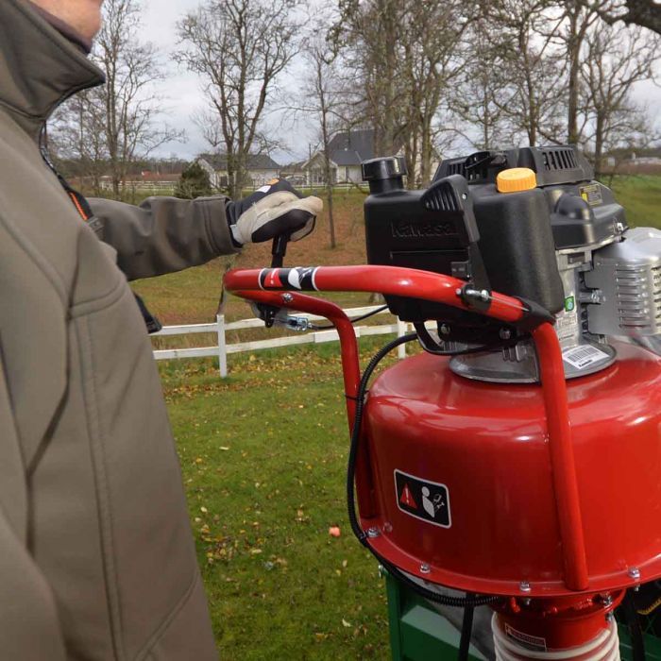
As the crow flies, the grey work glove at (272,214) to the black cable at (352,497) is 0.59 m.
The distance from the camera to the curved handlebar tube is 1.55 m.
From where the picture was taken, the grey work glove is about 2.08 m away.
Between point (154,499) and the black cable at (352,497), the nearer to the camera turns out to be point (154,499).
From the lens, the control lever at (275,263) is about 2.00 m away.
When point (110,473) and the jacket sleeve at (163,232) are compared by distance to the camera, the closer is point (110,473).
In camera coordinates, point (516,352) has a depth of 1.72 m.
